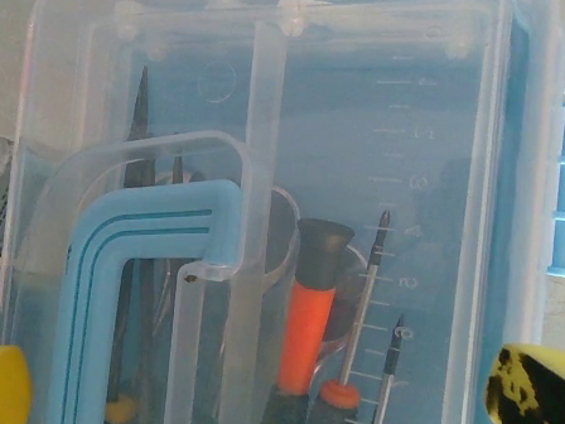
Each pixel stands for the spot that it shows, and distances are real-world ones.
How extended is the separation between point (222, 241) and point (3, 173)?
0.352ft

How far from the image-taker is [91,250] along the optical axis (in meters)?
0.130

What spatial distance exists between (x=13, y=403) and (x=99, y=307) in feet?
0.146

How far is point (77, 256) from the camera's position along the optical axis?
0.131 m

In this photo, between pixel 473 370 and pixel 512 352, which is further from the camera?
pixel 473 370

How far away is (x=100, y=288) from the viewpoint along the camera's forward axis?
0.429 feet

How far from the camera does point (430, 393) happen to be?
13.2 centimetres

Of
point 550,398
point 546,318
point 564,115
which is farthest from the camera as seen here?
point 546,318

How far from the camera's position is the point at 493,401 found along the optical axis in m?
0.099

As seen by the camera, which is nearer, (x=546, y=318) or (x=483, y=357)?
(x=483, y=357)

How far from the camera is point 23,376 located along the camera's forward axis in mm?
92

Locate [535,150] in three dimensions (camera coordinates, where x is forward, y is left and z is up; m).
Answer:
(0.126, -0.063, 0.015)

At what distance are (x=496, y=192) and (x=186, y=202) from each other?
7.8cm

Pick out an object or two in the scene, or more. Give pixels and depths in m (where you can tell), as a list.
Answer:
- lid (285,133)
- blue handle (91,297): 0.131 m

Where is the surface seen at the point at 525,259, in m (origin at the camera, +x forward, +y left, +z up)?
(0.125, -0.059, -0.011)

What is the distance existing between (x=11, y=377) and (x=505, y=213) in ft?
0.382

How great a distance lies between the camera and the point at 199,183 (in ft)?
0.398

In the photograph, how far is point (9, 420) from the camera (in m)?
0.086
